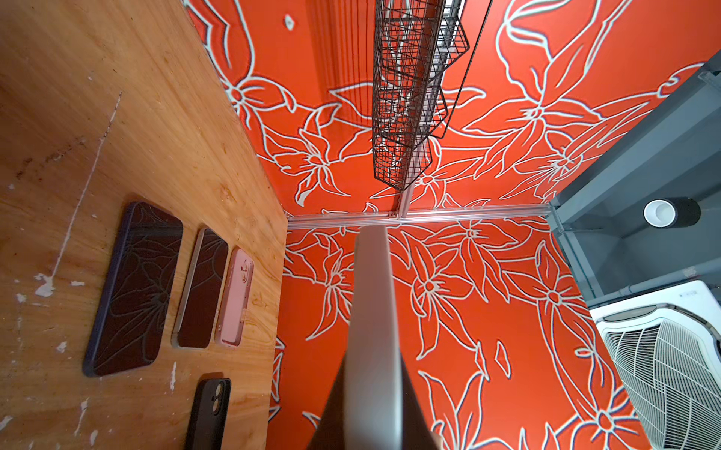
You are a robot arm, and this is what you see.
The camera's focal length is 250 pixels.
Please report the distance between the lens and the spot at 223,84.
19.0in from the camera.

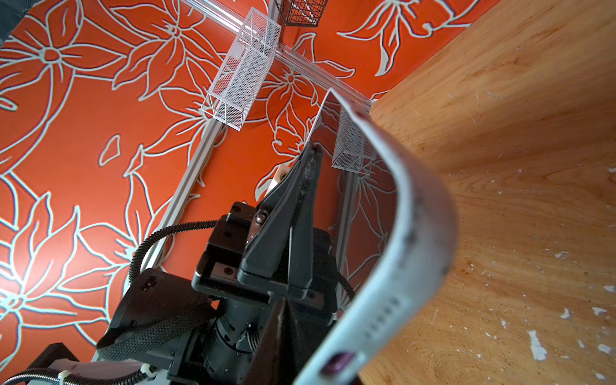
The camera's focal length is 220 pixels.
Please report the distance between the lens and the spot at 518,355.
7.3in from the camera.

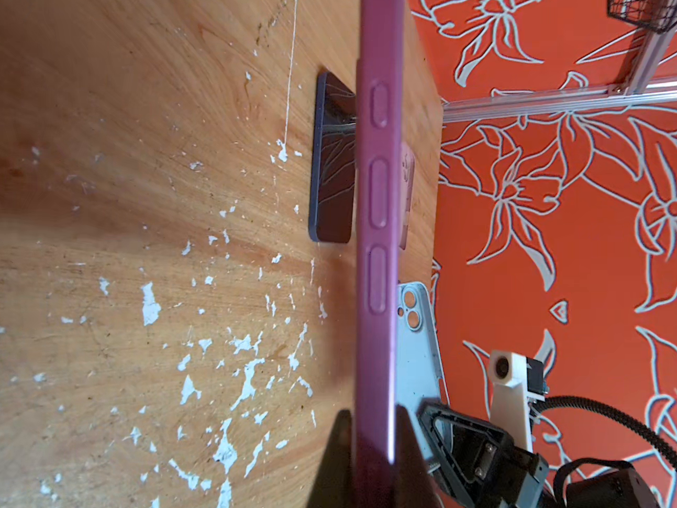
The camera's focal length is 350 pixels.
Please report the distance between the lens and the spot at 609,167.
27.3in from the camera.

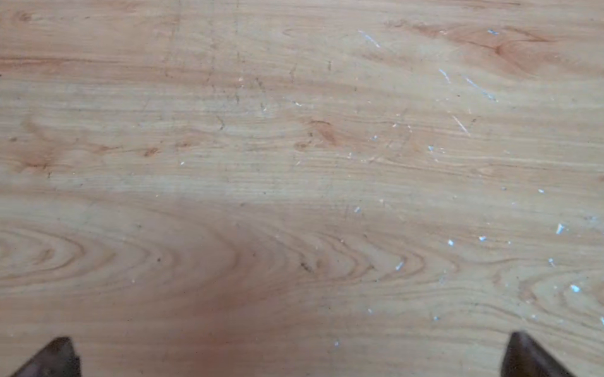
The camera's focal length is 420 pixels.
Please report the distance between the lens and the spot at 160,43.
12.6in from the camera.

